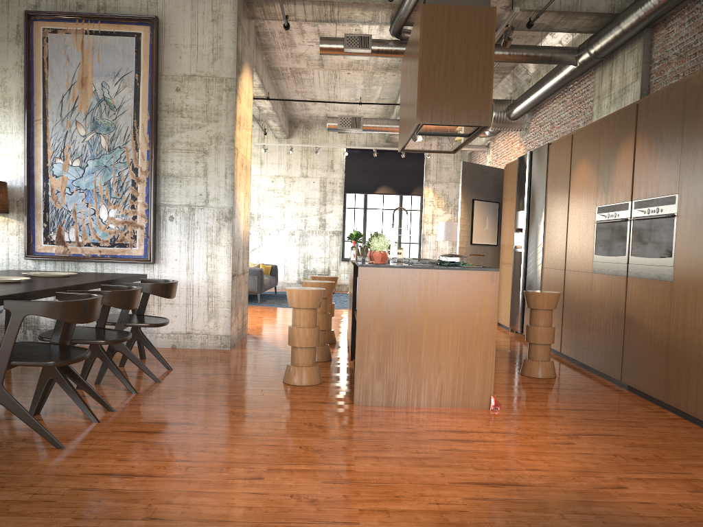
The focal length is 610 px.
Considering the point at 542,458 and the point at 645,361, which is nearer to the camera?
the point at 542,458

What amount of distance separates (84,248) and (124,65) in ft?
7.79

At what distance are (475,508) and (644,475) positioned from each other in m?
1.34

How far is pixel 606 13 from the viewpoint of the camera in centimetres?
820

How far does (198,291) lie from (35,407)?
11.0 ft

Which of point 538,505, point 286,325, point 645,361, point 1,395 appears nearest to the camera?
point 538,505

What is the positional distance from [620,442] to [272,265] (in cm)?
1293

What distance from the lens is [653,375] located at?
19.1ft

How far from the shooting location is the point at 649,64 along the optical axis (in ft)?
25.9

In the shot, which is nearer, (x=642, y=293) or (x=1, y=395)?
(x=1, y=395)

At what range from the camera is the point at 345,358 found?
7.66 m

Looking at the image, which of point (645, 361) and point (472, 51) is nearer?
point (472, 51)

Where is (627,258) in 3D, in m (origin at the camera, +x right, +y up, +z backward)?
(2.91, 0.26, -6.43)

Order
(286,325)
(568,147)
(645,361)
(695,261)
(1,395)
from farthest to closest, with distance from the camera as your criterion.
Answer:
(286,325) → (568,147) → (645,361) → (695,261) → (1,395)

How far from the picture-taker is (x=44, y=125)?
772 cm

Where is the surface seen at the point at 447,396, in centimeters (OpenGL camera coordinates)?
(86, -102, -543)

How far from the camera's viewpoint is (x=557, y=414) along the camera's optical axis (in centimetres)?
535

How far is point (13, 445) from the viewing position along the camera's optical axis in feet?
13.4

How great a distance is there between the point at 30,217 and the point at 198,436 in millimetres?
4992

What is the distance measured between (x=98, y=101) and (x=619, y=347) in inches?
271

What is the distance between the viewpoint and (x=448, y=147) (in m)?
6.67

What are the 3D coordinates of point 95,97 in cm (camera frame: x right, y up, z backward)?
(-325, 236, -771)

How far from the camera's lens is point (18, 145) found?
7786 mm
